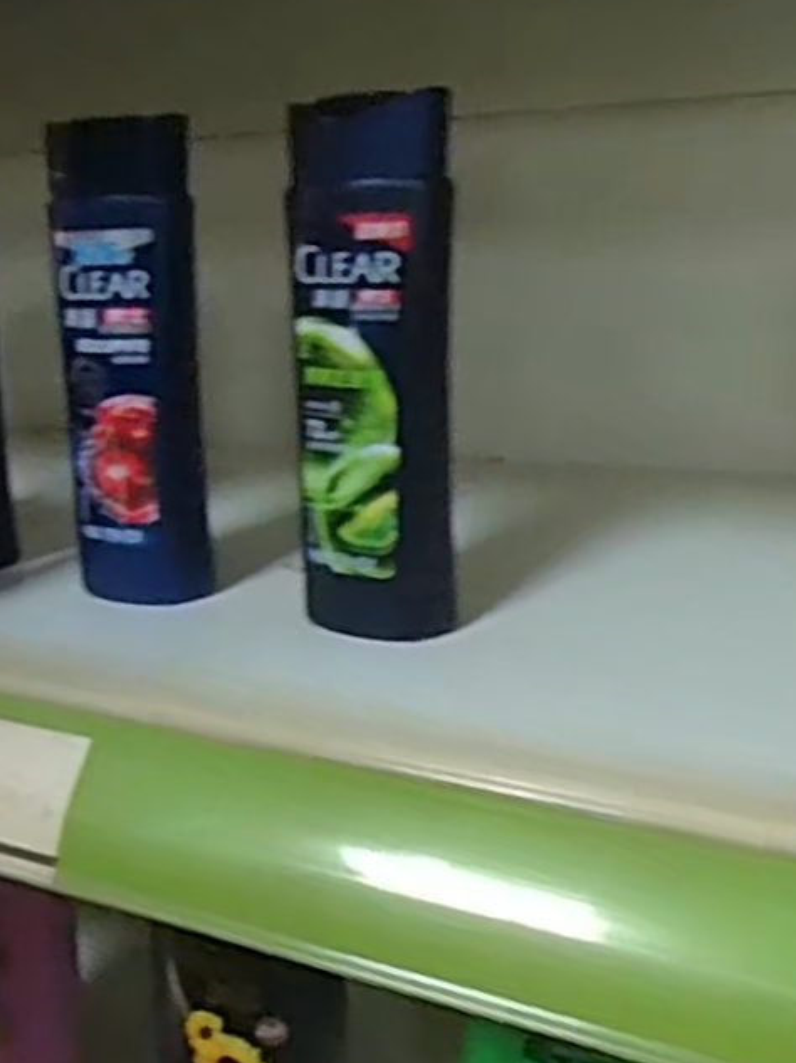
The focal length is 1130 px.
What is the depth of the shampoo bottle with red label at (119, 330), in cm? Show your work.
Endpoints: (116, 118), (144, 605)
Actual span ≈ 17.9 cm
Span in the image = √((144 - 116)² + (605 - 118)²) = 488 px
Depth = focal length × actual span / span in the image = 1130 × 17.9 / 488 = 41.4 cm
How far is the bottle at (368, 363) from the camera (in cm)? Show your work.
Endpoints: (368, 91), (372, 638)
Actual span ≈ 17.7 cm
Span in the image = √((372 - 368)² + (638 - 91)²) = 547 px
Depth = focal length × actual span / span in the image = 1130 × 17.7 / 547 = 36.6 cm
